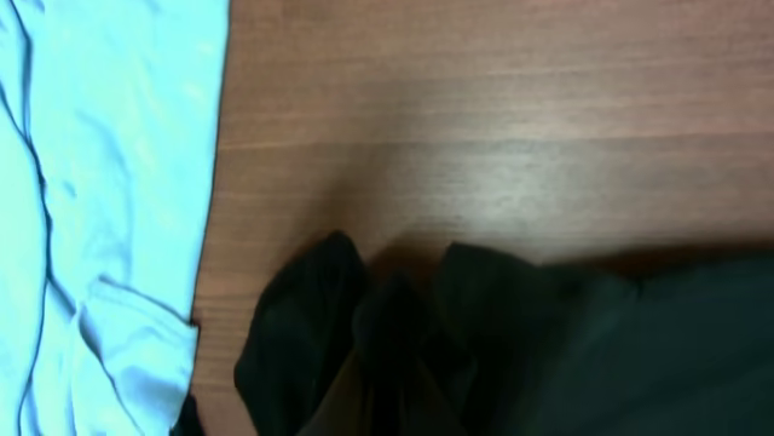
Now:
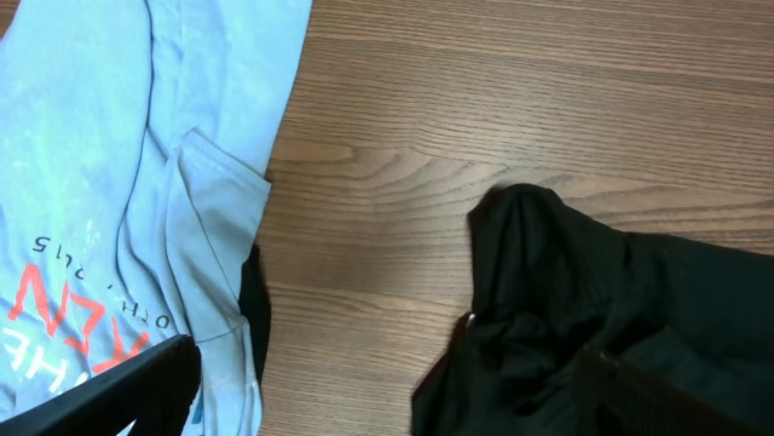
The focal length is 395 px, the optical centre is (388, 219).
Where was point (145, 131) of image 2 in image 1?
[46, 284]
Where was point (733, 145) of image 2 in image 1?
out of view
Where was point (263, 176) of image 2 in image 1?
[185, 319]
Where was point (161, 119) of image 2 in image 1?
[64, 267]
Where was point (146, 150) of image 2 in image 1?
[50, 306]
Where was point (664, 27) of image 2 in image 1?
[661, 78]
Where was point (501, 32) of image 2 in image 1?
[448, 113]
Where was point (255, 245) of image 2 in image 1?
[190, 398]
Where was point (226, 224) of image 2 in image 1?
[149, 382]
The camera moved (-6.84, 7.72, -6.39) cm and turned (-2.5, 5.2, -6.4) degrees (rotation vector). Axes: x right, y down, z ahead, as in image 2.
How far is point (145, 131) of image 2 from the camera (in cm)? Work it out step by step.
Same point in image 1: (46, 284)
Lens distortion: small
Corrected for the turn = (46, 284) rotated by (2.5, -5.2, 6.4) degrees = (-25, 228)
Shift in x = -25 - 145 = -170 px
Pixels from centre = -25 - 388 = -413 px
Depth = (focal length · move right - pixels from centre · move ahead) / shift = (395 · (-6.84) - (-413) · (-6.39)) / (-170) = (-2701.8 - 2639.07) / (-170) = -5340.87 / (-170) = 31.4 cm
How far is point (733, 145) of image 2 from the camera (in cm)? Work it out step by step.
Same point in image 1: out of view, so can't triangulate
Estimated depth ≈ 32.8 cm
